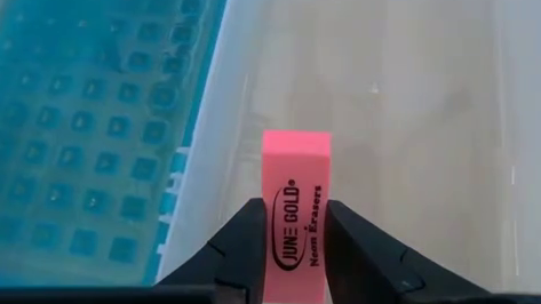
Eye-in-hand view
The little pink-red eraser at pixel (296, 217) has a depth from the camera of 0.101 m.
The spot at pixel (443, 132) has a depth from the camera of 0.160 m.
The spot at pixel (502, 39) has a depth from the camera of 0.175 m.
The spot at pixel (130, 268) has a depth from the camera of 0.142 m.
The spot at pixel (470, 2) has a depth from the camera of 0.182 m.
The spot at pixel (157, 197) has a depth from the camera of 0.152 m.
